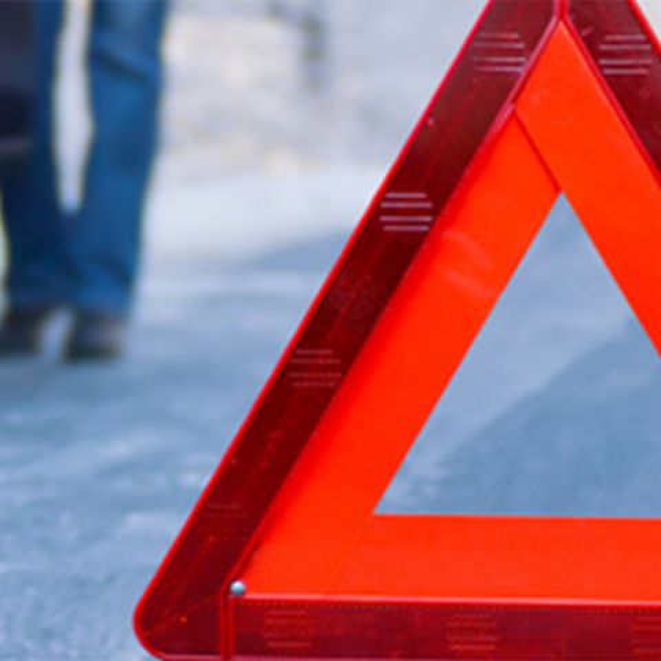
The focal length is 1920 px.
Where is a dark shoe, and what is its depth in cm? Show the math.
Position in the image: (95, 338)
Edge pixels: (65, 350), (126, 324)
Size in pixels = √((126 - 65)² + (350 - 324)²) = 66 px
Actual size ≈ 12.0 cm
Distance = focal length × actual size / size in pixels = 1920 × 12.0 / 66 = 349.1 cm
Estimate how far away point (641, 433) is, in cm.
282.7
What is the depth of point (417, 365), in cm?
194.6
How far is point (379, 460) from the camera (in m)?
1.958
